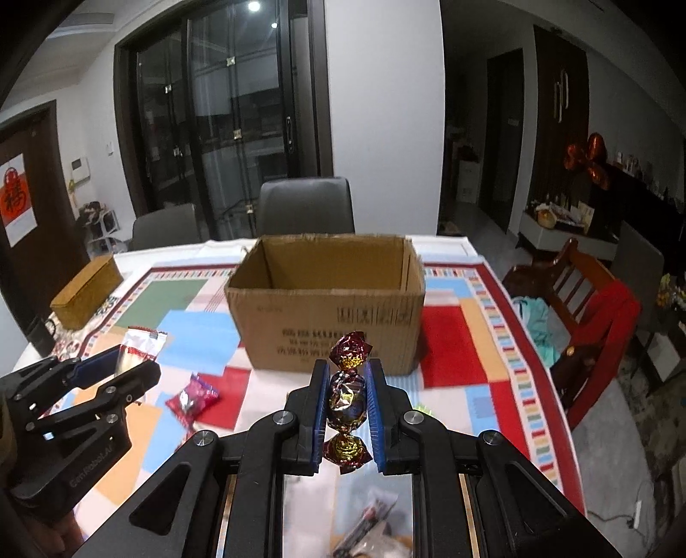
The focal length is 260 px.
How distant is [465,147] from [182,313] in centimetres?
378.9

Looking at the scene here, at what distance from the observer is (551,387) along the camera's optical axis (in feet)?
0.999

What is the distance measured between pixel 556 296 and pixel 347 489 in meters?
0.795

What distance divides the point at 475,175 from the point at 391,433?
147.23 inches

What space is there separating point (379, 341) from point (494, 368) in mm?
205

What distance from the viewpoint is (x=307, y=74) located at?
3.487 ft

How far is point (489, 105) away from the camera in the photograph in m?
2.246

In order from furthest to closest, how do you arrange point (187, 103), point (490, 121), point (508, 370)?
1. point (490, 121)
2. point (187, 103)
3. point (508, 370)

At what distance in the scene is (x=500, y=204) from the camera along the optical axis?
2.580 meters

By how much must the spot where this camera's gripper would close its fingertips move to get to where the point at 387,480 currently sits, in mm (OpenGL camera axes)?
(45, -173, -117)

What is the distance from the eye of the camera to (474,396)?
1.061 ft

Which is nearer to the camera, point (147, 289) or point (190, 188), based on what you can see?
point (147, 289)

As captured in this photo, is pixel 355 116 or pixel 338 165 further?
pixel 338 165

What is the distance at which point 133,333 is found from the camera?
0.159 metres

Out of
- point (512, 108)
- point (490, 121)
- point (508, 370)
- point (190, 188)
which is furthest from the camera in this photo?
point (490, 121)

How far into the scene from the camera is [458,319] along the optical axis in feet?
1.485

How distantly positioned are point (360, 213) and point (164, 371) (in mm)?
1317

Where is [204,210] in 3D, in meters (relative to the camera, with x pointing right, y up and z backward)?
(-0.998, 0.595, -1.599)

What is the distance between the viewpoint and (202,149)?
1355 millimetres

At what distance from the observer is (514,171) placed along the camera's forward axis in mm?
2148

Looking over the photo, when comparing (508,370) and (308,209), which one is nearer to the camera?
(508,370)

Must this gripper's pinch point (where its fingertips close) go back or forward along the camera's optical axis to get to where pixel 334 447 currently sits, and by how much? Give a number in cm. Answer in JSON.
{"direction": "back", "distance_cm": 3.1}

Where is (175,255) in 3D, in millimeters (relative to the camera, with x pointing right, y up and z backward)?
(-573, 134, -745)

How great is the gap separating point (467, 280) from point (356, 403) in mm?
532

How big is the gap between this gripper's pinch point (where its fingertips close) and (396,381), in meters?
0.251

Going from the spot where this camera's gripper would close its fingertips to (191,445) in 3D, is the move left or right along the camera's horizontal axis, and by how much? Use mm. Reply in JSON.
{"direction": "left", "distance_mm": 44}

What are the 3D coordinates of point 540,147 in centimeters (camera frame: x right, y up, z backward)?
(172.4, 132.7, -160.6)
